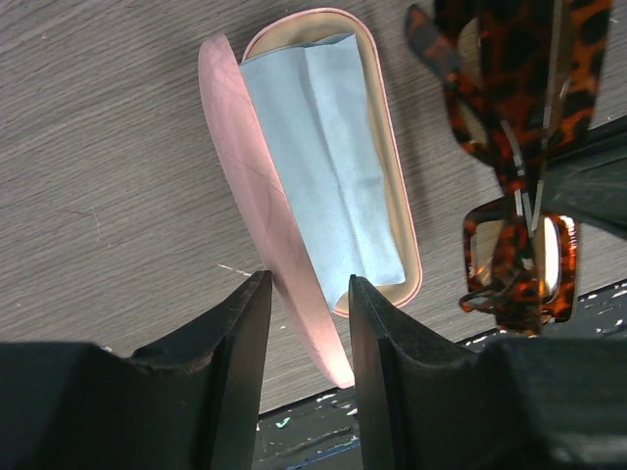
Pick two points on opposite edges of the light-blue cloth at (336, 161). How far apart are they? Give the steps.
Real size ≈ 14.0 cm
Edges: (295, 45), (381, 285)
Apparent size = sqrt((381 - 295)^2 + (285 - 45)^2) = 255 px
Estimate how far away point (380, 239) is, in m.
0.220
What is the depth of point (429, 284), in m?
0.248
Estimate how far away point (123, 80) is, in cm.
17.4
